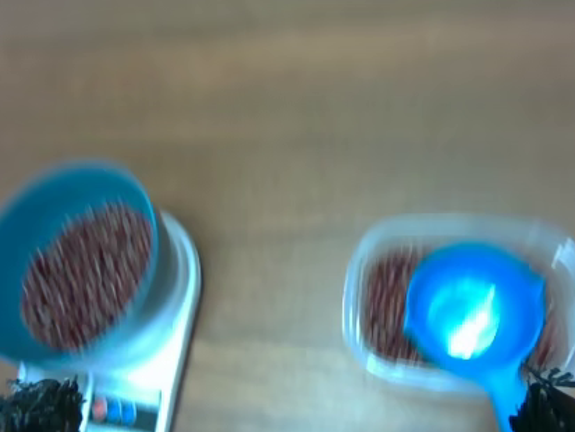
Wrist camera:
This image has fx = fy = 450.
* **the scale at column 174, row 337 side relative to gripper (left/right):** left
* **the bowl at column 0, row 262 horizontal side vs hand:** left
